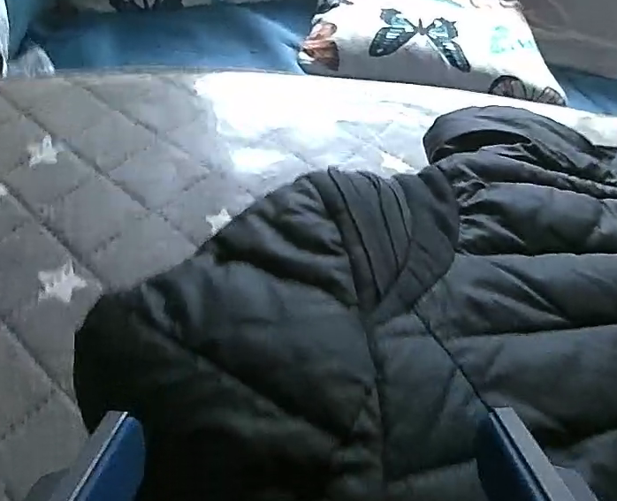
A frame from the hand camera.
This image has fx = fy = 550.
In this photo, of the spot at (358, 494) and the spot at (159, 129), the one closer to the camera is the spot at (358, 494).
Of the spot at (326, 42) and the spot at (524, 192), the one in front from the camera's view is the spot at (524, 192).
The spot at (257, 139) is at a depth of 45 cm.
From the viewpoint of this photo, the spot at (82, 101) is 46 cm away.
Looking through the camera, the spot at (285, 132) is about 46 cm away.
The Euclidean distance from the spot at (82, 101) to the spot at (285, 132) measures 19 cm.
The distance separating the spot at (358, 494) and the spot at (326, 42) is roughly 127 cm.
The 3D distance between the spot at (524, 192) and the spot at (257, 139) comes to 24 cm.
